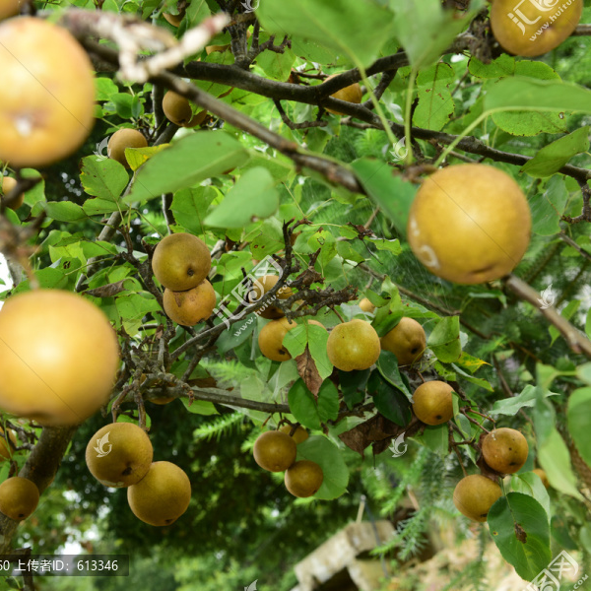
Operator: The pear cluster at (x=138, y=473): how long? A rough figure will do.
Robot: Roughly 74 mm.
